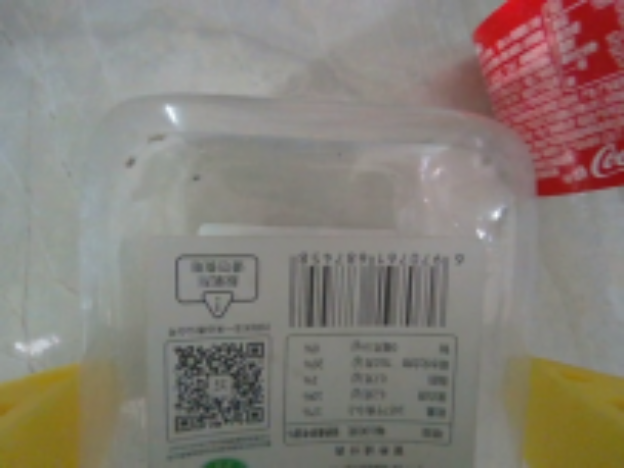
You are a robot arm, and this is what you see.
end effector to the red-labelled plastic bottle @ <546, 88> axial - 1.9 centimeters
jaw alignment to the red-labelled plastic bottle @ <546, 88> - right 5.1 centimeters, up 6.5 centimeters
